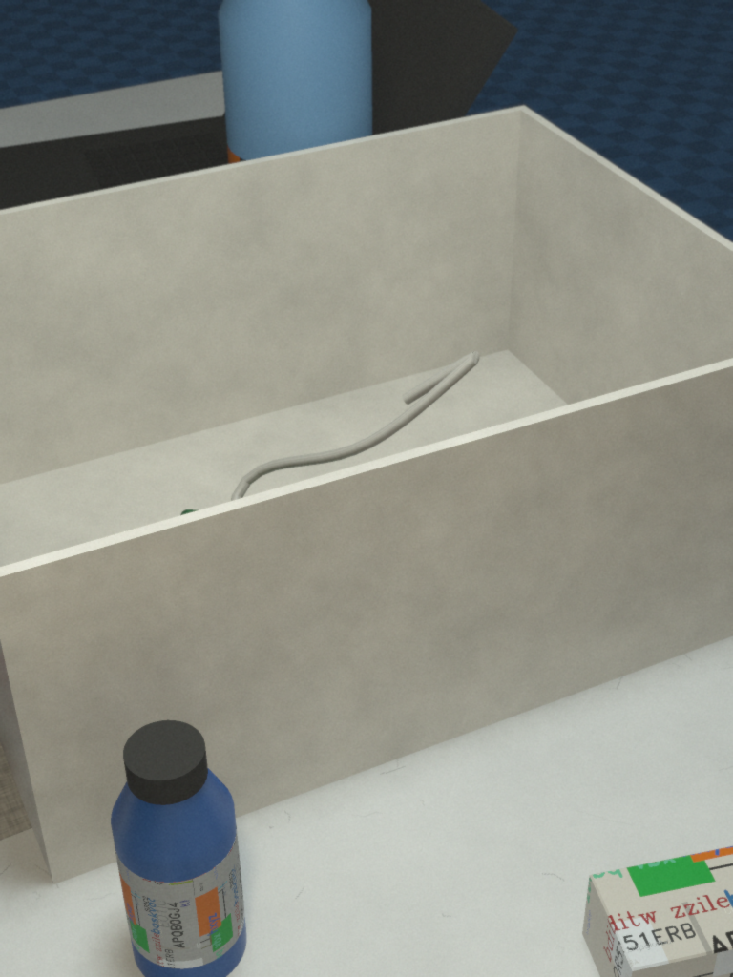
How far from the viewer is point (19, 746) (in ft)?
1.925

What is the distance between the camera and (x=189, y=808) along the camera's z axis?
52.8 cm

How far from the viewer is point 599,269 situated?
0.834 meters

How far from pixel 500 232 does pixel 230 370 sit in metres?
0.193

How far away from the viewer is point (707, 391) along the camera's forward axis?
0.632 metres

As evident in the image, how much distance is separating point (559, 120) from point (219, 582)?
2.773 metres

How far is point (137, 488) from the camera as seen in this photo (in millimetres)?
845

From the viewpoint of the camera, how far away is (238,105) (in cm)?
83.4

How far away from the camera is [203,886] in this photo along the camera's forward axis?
1.782 ft

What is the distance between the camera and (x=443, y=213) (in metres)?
0.883

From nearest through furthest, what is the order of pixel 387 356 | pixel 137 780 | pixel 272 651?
pixel 137 780
pixel 272 651
pixel 387 356

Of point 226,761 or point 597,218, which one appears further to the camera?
point 597,218

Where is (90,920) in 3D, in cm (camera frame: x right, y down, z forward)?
(-11.6, 18.1, 60.5)

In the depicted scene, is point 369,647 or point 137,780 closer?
point 137,780

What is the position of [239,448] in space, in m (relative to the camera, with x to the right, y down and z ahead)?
(-0.077, -0.024, 0.876)

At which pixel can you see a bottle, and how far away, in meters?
(178, 856), 0.530 meters

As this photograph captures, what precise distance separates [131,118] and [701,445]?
81.4 centimetres

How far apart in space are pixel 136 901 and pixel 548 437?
0.815ft
